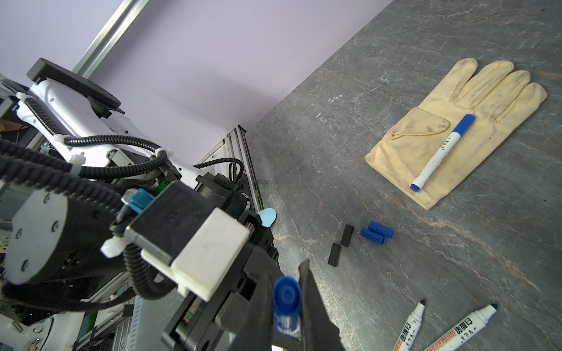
The depth of the capped pen near 440,152 is 299 mm.
The depth of the point at 264,106 is 689 mm.
The depth of the glove near 486,91 is 308 mm.
The depth of the point at 265,183 is 512 mm.
